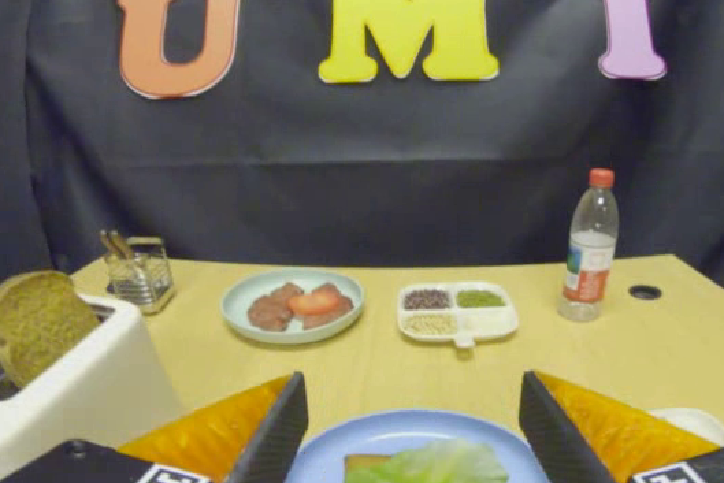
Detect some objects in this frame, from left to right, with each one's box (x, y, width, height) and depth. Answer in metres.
brown meat patty: [246, 282, 58, 49], 0.559 m
plastic bottle: [558, 168, 61, 154], 0.549 m

